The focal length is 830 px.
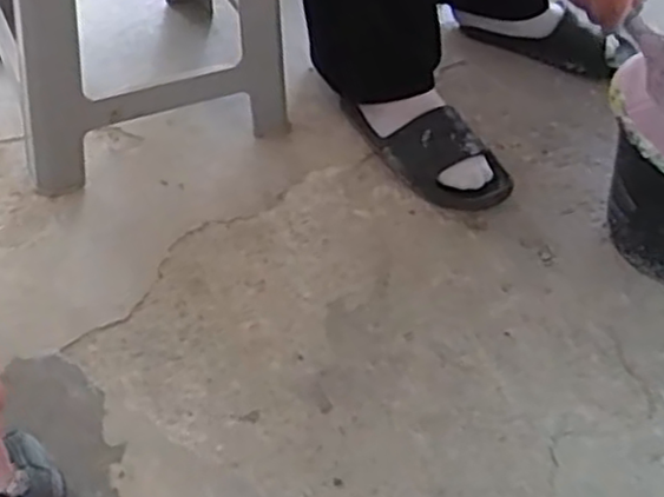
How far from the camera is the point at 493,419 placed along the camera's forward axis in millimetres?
916

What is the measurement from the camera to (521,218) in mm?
1125

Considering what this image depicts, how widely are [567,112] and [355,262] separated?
490 mm

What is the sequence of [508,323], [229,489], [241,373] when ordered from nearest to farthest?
1. [229,489]
2. [241,373]
3. [508,323]

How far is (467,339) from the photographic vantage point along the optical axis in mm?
978

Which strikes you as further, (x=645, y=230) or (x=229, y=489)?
(x=645, y=230)

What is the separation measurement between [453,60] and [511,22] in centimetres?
11.7

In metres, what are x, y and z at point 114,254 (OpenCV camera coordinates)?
(-0.267, 0.006, 1.007)

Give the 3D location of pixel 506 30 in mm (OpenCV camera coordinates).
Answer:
(290, -369, 1383)

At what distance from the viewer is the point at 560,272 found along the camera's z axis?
106.2 cm

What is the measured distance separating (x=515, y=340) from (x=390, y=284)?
157 mm

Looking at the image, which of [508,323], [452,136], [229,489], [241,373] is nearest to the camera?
[229,489]

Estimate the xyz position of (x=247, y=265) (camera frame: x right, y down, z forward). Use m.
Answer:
(-0.104, 0.019, 0.998)

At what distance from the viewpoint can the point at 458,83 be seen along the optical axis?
138.6cm

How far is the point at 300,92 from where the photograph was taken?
3.886 ft

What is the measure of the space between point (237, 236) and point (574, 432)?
44.7cm

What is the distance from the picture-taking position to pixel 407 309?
3.254 ft

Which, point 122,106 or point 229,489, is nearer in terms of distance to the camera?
point 229,489

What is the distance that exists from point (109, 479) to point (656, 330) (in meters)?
0.663

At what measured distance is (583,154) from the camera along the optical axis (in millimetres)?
1225

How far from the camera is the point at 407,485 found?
33.38 inches

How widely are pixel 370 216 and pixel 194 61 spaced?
1.451 ft

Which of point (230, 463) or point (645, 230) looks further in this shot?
point (645, 230)
